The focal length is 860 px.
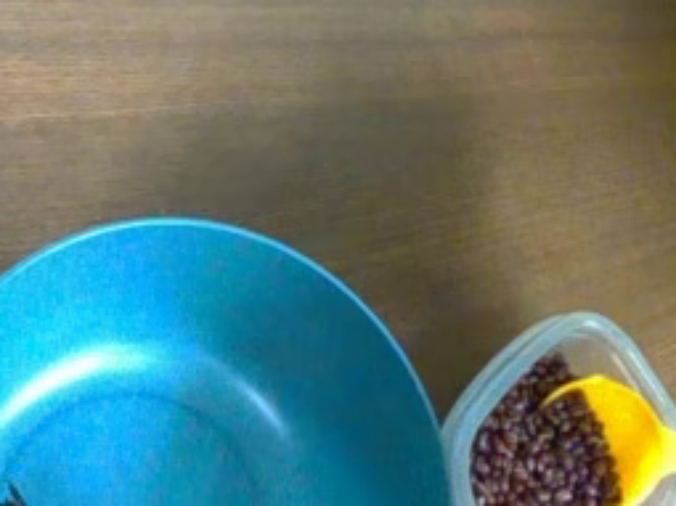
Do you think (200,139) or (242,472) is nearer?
(242,472)

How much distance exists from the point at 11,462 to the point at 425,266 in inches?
10.03

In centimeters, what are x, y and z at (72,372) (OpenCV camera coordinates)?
(-8.8, 4.0, 30.3)

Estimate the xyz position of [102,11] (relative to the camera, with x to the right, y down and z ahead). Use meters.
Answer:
(-0.110, -0.115, 0.430)

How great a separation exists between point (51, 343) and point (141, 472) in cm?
5.5

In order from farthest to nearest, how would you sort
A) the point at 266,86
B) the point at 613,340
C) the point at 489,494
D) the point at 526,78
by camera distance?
the point at 526,78, the point at 266,86, the point at 613,340, the point at 489,494

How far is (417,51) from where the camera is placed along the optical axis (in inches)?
21.99

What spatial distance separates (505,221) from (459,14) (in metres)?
0.165

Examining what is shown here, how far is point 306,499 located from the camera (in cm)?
32.4

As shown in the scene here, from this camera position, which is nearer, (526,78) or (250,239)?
(250,239)

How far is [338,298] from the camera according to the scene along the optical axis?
0.995 ft

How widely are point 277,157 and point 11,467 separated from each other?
219 millimetres

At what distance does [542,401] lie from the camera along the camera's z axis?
0.417 metres

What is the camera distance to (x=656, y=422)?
0.406 meters

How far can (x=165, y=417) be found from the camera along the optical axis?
317 millimetres

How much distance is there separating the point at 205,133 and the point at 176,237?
0.160m

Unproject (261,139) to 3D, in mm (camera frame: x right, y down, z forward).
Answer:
(-37, -58, 451)

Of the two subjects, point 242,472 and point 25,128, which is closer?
point 242,472

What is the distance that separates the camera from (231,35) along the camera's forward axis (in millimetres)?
472

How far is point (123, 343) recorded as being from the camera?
0.311 meters

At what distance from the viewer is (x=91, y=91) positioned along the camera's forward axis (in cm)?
40.8

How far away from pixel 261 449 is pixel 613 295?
0.324 meters

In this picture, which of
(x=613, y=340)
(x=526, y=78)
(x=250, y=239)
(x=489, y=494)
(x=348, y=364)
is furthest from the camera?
(x=526, y=78)
